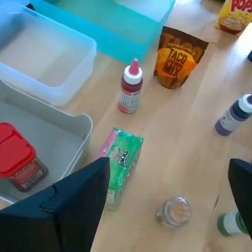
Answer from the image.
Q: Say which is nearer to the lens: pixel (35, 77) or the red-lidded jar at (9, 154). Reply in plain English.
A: Should be the red-lidded jar at (9, 154).
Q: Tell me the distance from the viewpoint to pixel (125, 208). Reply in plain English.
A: I'd say 34.4cm.
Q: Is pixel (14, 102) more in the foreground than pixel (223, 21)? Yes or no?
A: yes
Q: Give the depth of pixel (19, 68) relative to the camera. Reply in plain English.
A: Looks like 44.3cm.
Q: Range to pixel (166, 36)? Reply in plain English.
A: Somewhere near 37.6cm.
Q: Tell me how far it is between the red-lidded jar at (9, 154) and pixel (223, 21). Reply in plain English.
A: About 54.9cm apart.
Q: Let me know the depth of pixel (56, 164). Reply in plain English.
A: I'd estimate 36.4cm.
